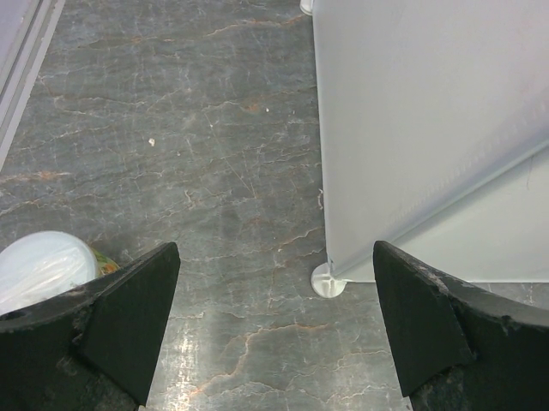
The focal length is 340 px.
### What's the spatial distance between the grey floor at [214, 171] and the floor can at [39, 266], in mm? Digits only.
192

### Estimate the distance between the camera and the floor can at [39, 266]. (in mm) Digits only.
244

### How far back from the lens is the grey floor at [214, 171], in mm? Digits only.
383

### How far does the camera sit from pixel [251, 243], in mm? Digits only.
359

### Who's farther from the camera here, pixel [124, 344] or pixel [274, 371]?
pixel [274, 371]

